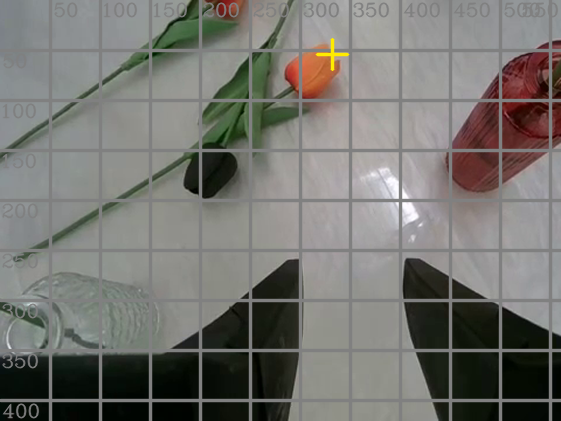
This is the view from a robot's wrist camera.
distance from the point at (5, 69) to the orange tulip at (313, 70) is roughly 12.4 inches
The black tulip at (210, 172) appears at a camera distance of 11.8 inches.
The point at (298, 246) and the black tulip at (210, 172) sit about 3.5 inches from each other.
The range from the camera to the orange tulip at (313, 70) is 12.0 inches.
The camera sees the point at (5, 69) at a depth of 15.8 inches.
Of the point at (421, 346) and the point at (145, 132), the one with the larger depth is the point at (145, 132).
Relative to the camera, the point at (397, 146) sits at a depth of 12.1 inches.
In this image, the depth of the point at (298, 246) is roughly 12.0 inches.
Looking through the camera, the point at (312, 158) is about 12.6 inches away.
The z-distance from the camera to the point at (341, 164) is 12.3 inches.
